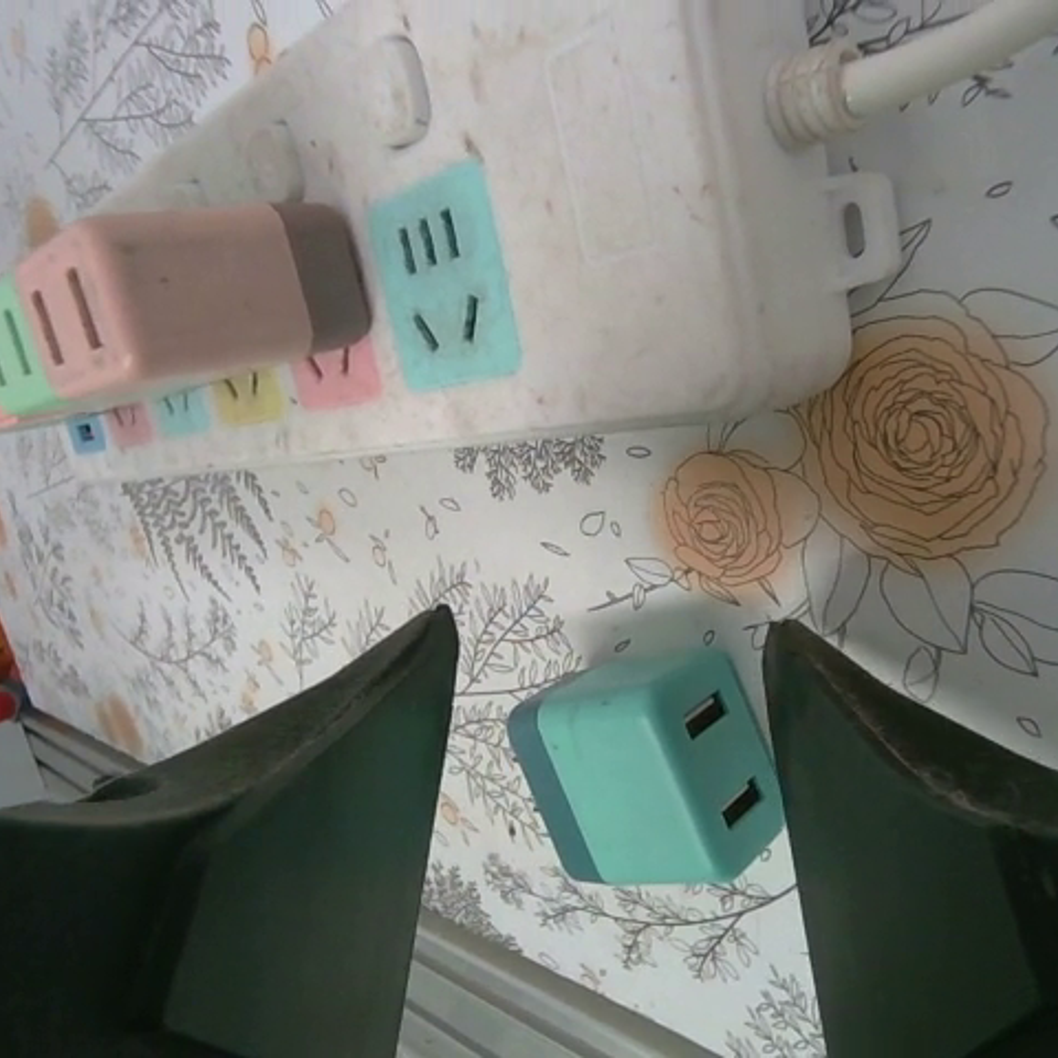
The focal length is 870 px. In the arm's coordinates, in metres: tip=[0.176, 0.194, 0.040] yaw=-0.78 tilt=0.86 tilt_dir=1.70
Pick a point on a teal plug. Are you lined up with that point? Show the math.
Teal plug: pixel (649, 772)
Spot straight below the gripper: (709, 584)
Gap right in the picture ≈ 0.007 m (measured parallel to the ground, though from here the point appears left of the landing spot)
Gap up in the picture ≈ -0.027 m
Picture right, in the arm's axes = (cos(yaw), sin(yaw)) = (cos(-0.78), sin(-0.78)) = (0.711, -0.703)
Picture up, in the arm's axes = (-sin(yaw), cos(yaw)) = (0.703, 0.711)
Move = gap right · picture right + gap up · picture up = 0.007 · (0.711, -0.703) + (-0.027) · (0.703, 0.711) = (-0.014, -0.024) m
Target = tip + move = (0.176, 0.194) + (-0.014, -0.024) = (0.162, 0.170) m
Length of the move = √((-0.014)² + (-0.024)²) = 0.028 m
Lined up (within 0.02 m)? 0.028 ≥ 0.02, so no
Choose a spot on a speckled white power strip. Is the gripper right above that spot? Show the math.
Speckled white power strip: pixel (616, 177)
Spot straight below the gripper: (709, 584)
Gap right in the picture ≈ 0.004 m
Gap up in the picture ≈ 0.073 m
Picture right, in the arm's axes = (cos(yaw), sin(yaw)) = (cos(-0.78), sin(-0.78)) = (0.711, -0.703)
Picture up, in the arm's axes = (-sin(yaw), cos(yaw)) = (0.703, 0.711)
Move = gap right · picture right + gap up · picture up = 0.004 · (0.711, -0.703) + 0.073 · (0.703, 0.711) = (0.054, 0.049) m
Target = tip + move = (0.176, 0.194) + (0.054, 0.049) = (0.230, 0.243) m
Length of the move = √(0.054² + 0.049²) = 0.073 m
Lined up (within 0.02 m)? 0.073 ≥ 0.02, so no
